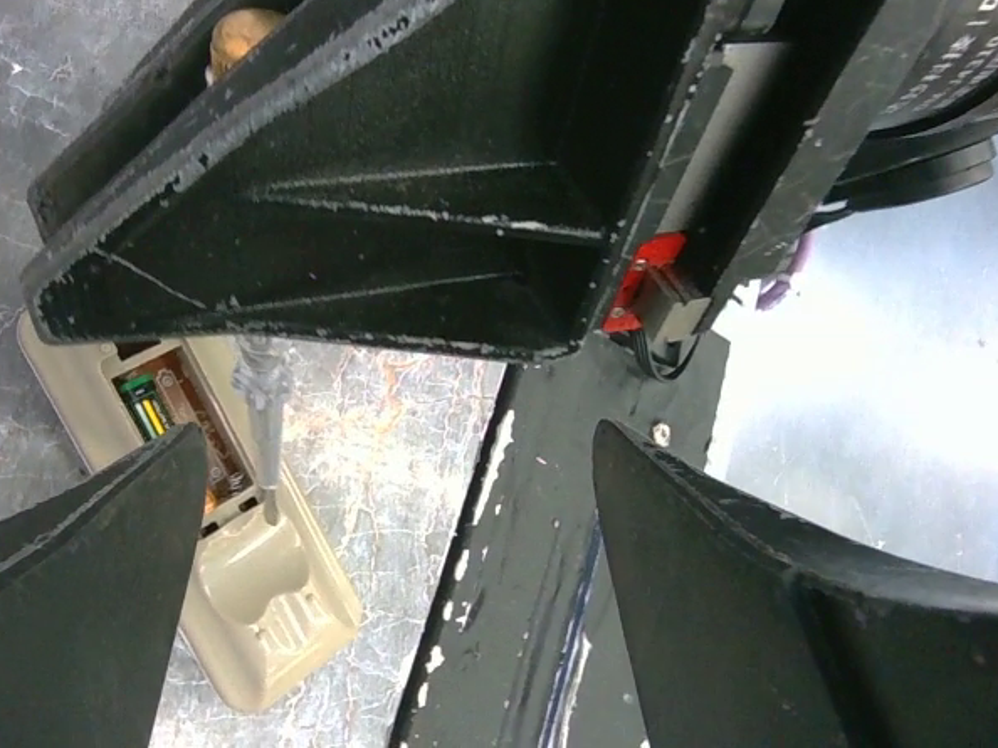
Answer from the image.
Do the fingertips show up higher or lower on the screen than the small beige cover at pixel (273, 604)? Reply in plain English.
The fingertips are higher in the 2D image.
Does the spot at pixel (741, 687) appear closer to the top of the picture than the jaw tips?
No.
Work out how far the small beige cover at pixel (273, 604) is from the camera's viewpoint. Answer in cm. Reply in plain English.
The small beige cover sits about 21.5cm away.
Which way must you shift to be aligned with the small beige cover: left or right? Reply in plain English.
Easy: left.
